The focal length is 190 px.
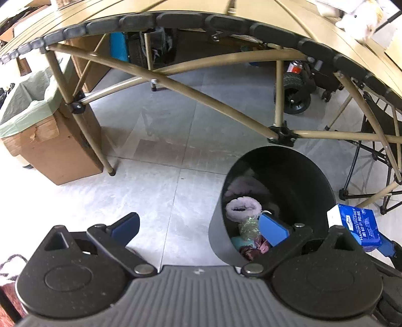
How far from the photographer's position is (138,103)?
73.6 cm

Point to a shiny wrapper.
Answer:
[248,226]

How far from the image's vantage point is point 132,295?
0.147ft

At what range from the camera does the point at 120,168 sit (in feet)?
1.93

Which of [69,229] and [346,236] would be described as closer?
[346,236]

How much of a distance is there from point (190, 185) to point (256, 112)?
16.73 inches

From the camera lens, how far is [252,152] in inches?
12.41

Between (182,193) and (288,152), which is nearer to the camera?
(288,152)

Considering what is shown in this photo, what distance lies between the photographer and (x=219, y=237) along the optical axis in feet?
1.07

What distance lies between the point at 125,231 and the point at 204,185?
0.47 meters

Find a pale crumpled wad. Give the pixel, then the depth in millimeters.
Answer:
(242, 209), 498 millimeters

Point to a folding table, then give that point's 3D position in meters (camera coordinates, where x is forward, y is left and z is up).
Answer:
[226,20], at (0.089, -0.016, 0.092)

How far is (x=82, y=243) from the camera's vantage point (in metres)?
0.08

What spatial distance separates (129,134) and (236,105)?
0.45 m

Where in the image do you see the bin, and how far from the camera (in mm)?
(296, 176), 353 mm

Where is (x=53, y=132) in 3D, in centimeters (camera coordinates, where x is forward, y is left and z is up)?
(32.8, 33.7, 8.3)

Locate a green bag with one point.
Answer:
(37, 100)

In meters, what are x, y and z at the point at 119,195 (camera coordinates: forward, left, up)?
(0.546, 0.253, -0.084)

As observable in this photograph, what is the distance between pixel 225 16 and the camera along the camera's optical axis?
88 mm

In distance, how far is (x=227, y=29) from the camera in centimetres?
9.4

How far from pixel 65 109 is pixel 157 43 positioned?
465 mm

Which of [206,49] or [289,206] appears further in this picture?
[206,49]
